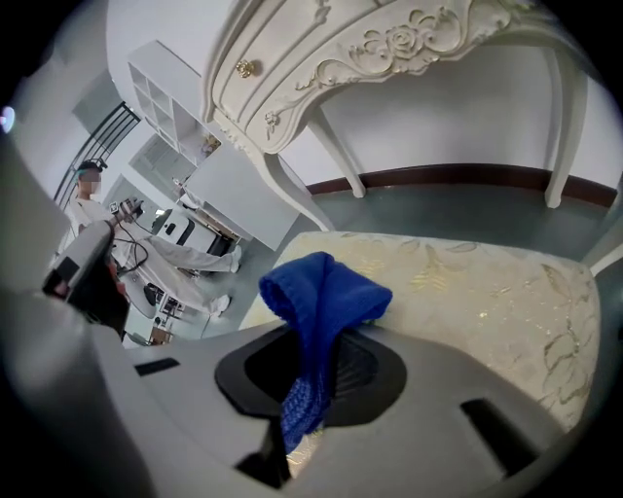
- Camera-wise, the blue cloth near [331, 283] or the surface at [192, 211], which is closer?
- the blue cloth near [331, 283]
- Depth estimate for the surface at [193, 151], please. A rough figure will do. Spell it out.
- forty-two inches
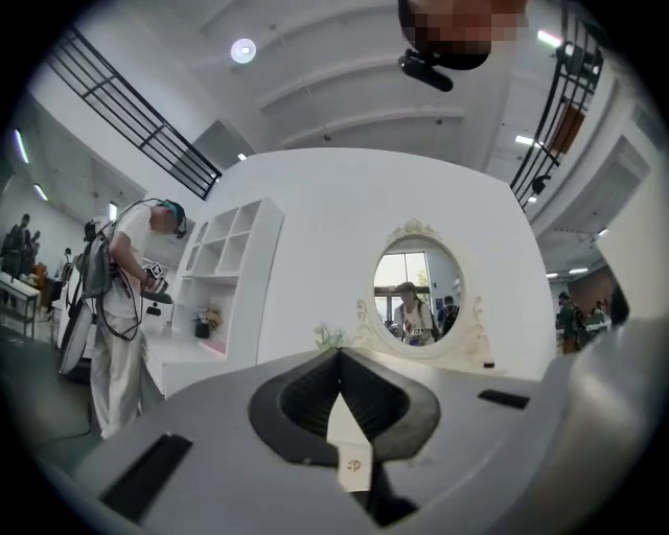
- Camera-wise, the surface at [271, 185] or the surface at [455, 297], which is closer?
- the surface at [455, 297]
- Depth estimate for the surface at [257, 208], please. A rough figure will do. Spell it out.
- forty-six inches
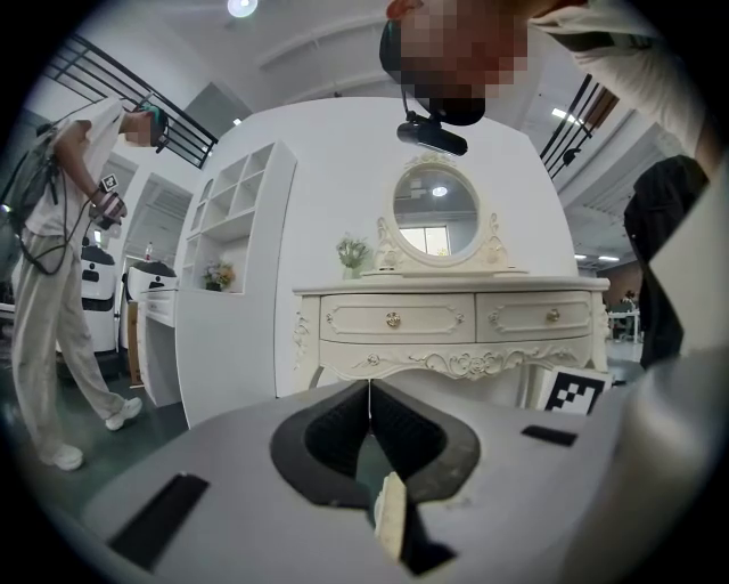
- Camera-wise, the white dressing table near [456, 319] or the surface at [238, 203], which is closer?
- the white dressing table near [456, 319]
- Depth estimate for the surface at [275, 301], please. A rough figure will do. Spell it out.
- forty inches
